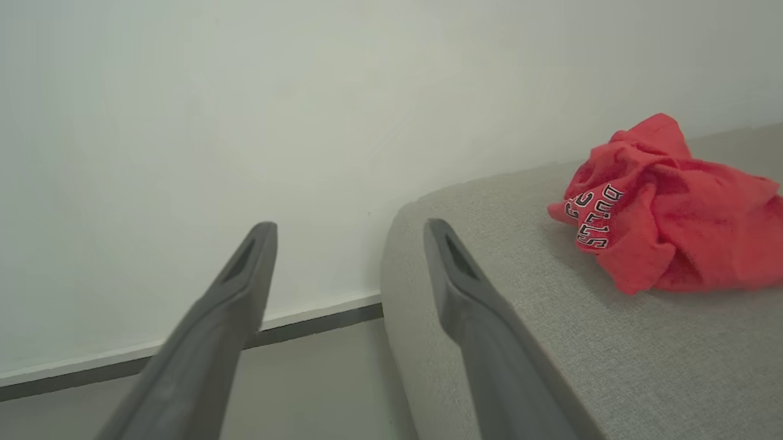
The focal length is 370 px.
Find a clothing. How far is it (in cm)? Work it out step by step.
Position in the image: (691, 229)
Edge pixels: (606, 143), (749, 288)
Span in the image = √((749 - 606)² + (288 - 143)²) = 204 px
Real span ≈ 14.1 cm
Distance = focal length · real span / span in the image = 370 · 14.1 / 204 = 25.6 cm
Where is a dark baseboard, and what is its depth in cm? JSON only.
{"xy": [120, 370], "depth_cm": 70.2}
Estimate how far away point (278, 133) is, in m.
0.57
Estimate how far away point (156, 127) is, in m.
0.54
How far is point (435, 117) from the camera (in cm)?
60.2
